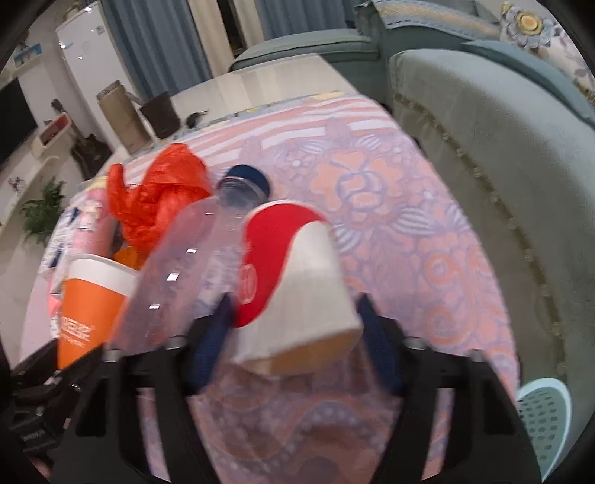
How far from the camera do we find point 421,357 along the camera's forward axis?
0.205 feet

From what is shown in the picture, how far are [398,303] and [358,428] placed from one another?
0.07m

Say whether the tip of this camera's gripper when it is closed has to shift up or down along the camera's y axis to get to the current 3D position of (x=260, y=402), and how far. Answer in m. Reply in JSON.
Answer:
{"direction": "down", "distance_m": 0.050}

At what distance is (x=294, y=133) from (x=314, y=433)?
0.898ft

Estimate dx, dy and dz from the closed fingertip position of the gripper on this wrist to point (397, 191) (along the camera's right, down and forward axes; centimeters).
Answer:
(7.7, -7.6, 3.4)

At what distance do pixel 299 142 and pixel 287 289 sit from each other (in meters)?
0.19

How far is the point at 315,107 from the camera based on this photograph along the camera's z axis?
28.5 centimetres

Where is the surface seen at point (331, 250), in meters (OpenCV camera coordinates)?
(0.015, 0.004, 0.102)

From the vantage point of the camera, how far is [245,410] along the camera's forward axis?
0.325 ft

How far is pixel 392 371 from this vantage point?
0.205 ft

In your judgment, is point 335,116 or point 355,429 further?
point 335,116

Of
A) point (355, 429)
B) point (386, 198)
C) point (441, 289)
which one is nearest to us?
point (355, 429)

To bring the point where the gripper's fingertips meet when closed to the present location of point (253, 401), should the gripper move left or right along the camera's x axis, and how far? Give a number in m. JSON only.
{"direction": "left", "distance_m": 0.025}

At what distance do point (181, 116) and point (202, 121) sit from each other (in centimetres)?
16.6

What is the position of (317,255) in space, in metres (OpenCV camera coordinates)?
(0.008, 0.006, 0.097)

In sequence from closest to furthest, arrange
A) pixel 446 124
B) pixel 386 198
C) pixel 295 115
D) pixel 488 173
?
1. pixel 386 198
2. pixel 295 115
3. pixel 488 173
4. pixel 446 124

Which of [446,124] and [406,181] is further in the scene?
[446,124]

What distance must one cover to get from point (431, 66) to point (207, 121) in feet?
2.12

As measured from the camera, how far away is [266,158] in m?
0.23

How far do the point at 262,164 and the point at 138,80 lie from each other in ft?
8.13

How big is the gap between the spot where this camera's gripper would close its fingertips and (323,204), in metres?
0.08

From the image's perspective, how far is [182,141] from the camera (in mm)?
336

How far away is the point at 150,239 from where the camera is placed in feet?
0.51

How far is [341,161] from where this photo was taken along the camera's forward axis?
19.7cm

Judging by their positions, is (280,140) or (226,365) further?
(280,140)

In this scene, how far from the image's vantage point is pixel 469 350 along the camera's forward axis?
89 millimetres

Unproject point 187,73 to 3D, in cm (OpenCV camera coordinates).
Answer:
(-103.2, -157.2, 153.4)
